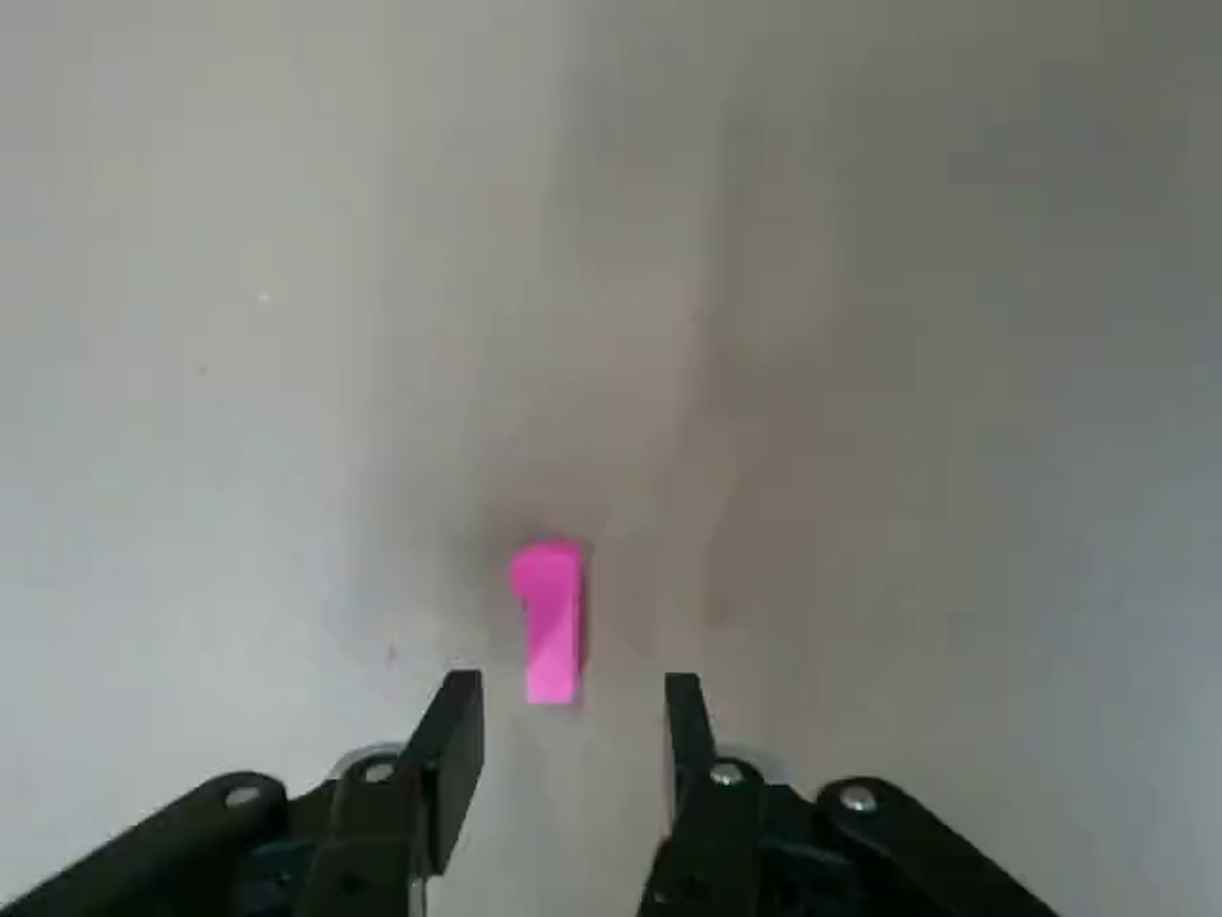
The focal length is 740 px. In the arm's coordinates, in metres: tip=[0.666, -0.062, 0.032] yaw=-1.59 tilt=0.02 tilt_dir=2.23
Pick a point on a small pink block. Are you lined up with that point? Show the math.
Small pink block: at (545, 572)
Going straight down, the gripper lands at: (583, 662)
Gap right in the image ≈ -0.008 m
Gap up in the image ≈ 0.024 m
Image right, in the arm's axes = (cos(yaw), sin(yaw)) = (cos(-1.59), sin(-1.59)) = (-0.019, -1.000)
Image up, in the arm's axes = (-sin(yaw), cos(yaw)) = (1.000, -0.019)
Move = gap right × image right + gap up × image up = -0.008 × (-0.019, -1.000) + 0.024 × (1.000, -0.019) = (0.024, 0.008) m
Goal = tip + move = (0.666, -0.062) + (0.024, 0.008) = (0.690, -0.054) m
Length of the move = √(0.024² + 0.008²) = 0.025 m
Lined up (within 0.02 m)? 0.025 ≥ 0.02, so no
